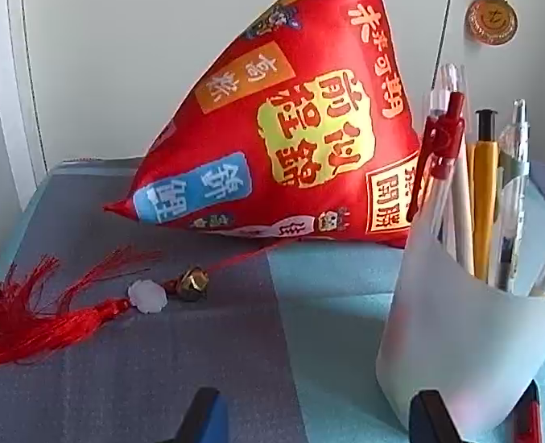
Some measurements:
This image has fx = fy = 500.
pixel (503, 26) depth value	54 cm
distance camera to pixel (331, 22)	25 cm
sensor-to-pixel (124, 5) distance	52 cm
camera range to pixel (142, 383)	22 cm
